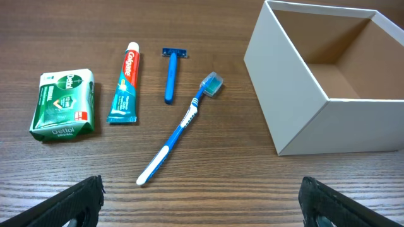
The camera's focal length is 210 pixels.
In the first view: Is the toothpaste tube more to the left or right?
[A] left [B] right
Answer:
A
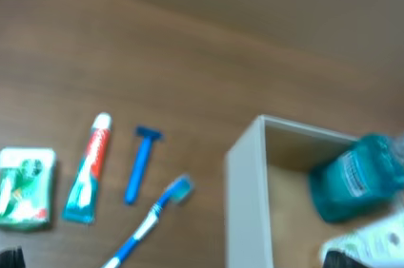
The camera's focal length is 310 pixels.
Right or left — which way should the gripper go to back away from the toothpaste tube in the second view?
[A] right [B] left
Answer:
A
